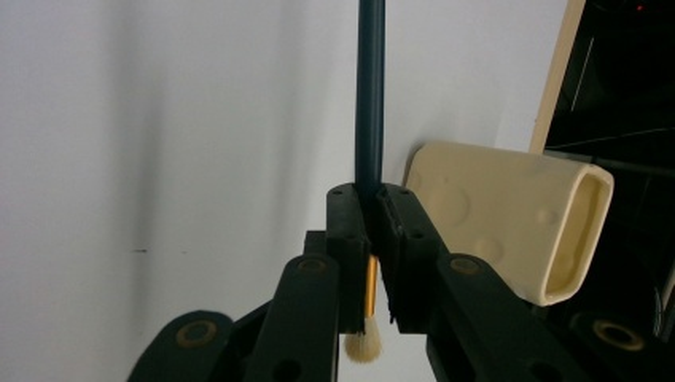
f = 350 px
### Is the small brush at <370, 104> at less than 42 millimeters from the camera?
No

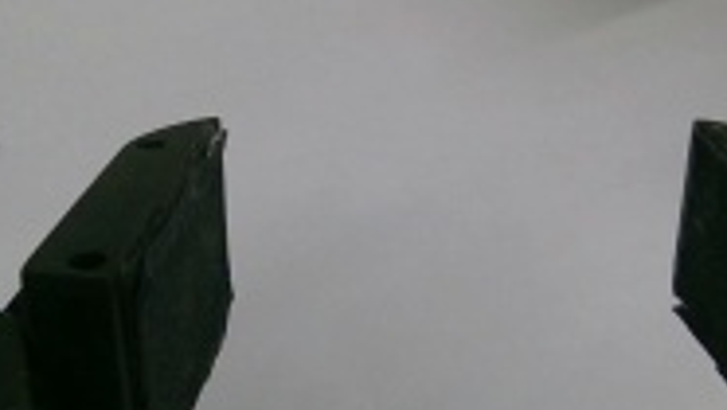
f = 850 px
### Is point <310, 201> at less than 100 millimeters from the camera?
No

